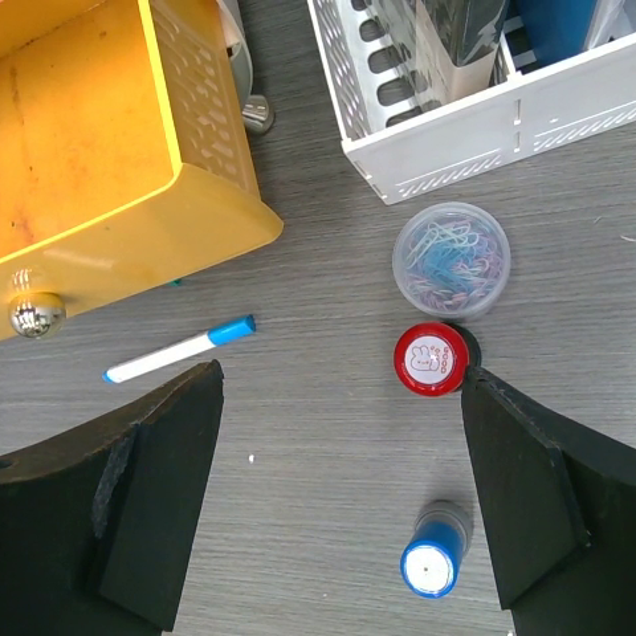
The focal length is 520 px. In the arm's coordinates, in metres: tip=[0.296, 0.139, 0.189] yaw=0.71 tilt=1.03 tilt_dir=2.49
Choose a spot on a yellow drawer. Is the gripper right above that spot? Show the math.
Yellow drawer: pixel (88, 172)
Where the gripper would land: (411, 381)
Offset right in the image ~ -0.168 m
Offset up in the image ~ 0.111 m
Image right, in the arm's axes = (cos(yaw), sin(yaw)) = (cos(0.71), sin(0.71)) = (0.758, 0.652)
Image up, in the arm's axes = (-sin(yaw), cos(yaw)) = (-0.652, 0.758)
Move = offset right * image right + offset up * image up = -0.168 * (0.758, 0.652) + 0.111 * (-0.652, 0.758) = (-0.200, -0.025) m
Target = tip + move = (0.296, 0.139) + (-0.200, -0.025) = (0.096, 0.114) m
Length of the move = sqrt((-0.200)**2 + (-0.025)**2) = 0.202 m
Lined up (within 0.02 m)? 0.202 >= 0.02, so no
